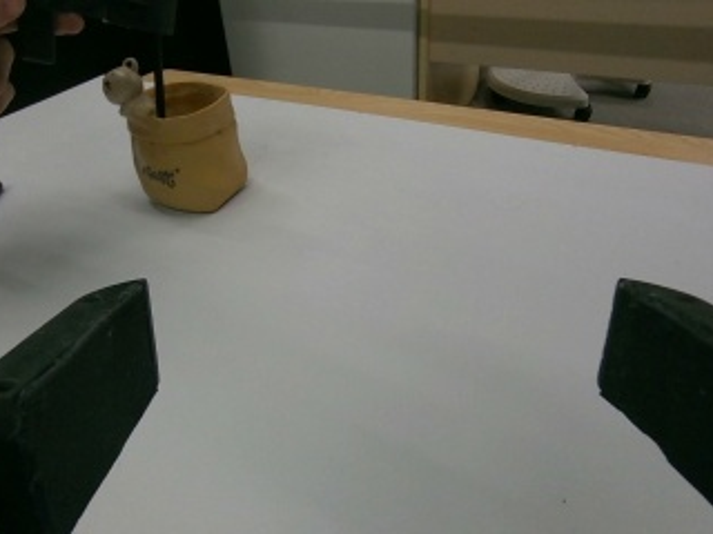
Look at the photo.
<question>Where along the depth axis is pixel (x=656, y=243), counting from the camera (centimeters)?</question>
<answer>It's 30.5 centimeters away.</answer>
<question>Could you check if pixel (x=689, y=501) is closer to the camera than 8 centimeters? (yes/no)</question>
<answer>No</answer>
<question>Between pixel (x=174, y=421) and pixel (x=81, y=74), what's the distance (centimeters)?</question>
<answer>About 123.7 centimeters.</answer>
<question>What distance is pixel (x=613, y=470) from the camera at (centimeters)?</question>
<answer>The depth is 19.8 centimeters.</answer>
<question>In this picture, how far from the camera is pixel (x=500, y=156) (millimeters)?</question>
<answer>The camera is 401 millimeters from pixel (x=500, y=156).</answer>
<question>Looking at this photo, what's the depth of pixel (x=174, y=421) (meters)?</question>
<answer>0.223 meters.</answer>
